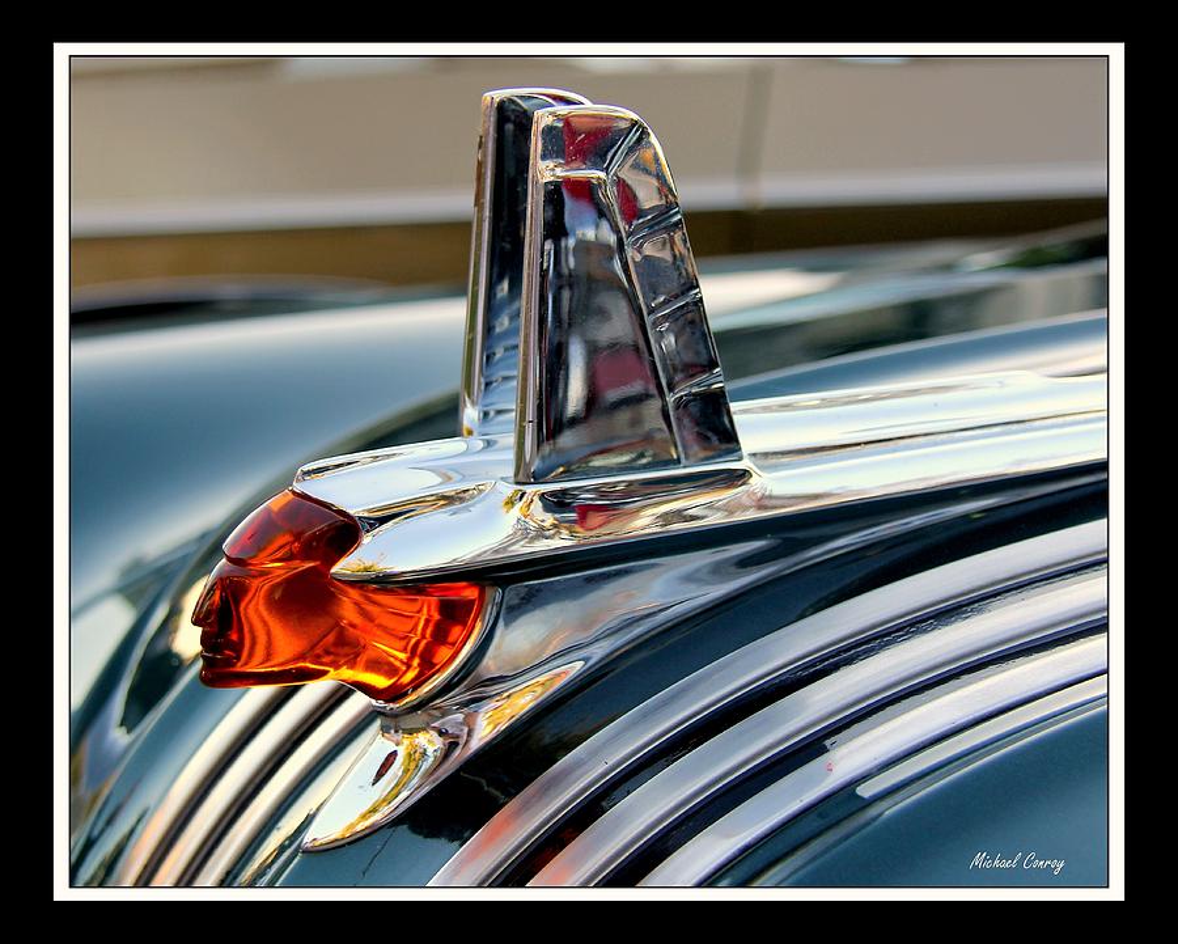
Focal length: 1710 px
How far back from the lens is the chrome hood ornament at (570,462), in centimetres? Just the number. 46.9
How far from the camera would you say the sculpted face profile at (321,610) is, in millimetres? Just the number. 460
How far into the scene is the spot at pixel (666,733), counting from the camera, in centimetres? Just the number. 47.8
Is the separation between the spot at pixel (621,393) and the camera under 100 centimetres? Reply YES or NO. YES
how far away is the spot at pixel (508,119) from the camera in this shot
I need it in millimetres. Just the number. 507
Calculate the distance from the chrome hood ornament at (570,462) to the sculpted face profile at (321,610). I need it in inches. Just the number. 3.1
